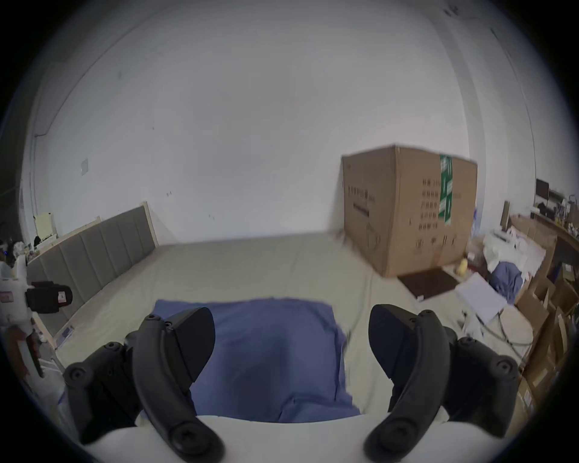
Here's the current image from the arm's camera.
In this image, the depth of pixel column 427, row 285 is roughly 0.500 meters.
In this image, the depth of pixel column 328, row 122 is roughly 0.936 meters.
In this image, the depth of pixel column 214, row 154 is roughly 0.994 meters.
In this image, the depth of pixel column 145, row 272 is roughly 0.754 meters.
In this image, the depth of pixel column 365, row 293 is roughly 0.540 meters.
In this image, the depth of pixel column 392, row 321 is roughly 0.064 meters.
